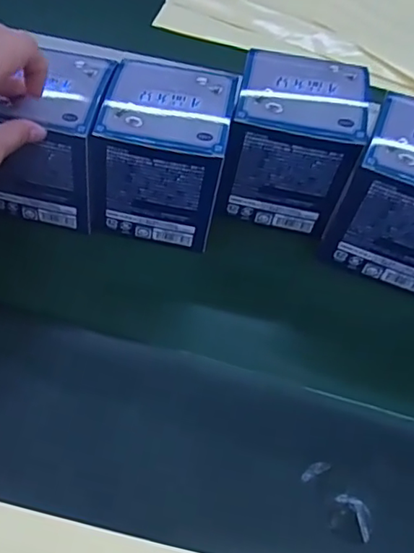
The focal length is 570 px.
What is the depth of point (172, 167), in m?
0.352
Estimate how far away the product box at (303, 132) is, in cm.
39.8
